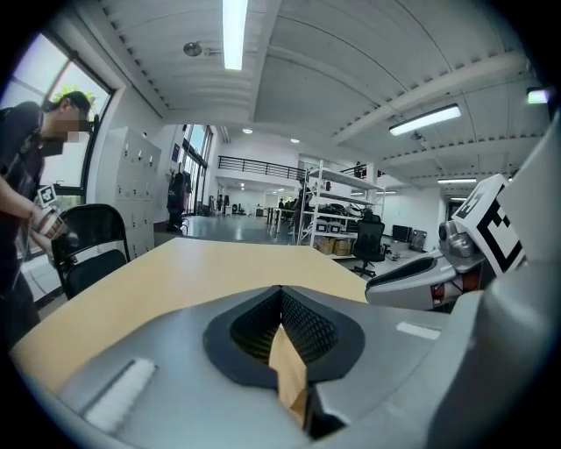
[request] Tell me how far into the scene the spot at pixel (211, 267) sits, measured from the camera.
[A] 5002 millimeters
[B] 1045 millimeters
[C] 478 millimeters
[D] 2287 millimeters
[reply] [C]
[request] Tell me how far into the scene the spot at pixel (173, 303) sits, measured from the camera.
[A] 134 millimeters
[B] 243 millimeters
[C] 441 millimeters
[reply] [B]
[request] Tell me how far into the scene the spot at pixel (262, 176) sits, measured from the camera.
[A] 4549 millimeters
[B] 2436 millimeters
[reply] [A]
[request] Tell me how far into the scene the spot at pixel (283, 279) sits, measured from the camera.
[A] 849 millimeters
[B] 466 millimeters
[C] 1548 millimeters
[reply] [B]
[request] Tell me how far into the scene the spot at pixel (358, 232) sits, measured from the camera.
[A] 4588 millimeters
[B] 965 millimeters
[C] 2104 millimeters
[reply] [C]
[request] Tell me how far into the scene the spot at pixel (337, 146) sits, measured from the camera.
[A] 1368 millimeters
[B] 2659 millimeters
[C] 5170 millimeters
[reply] [B]
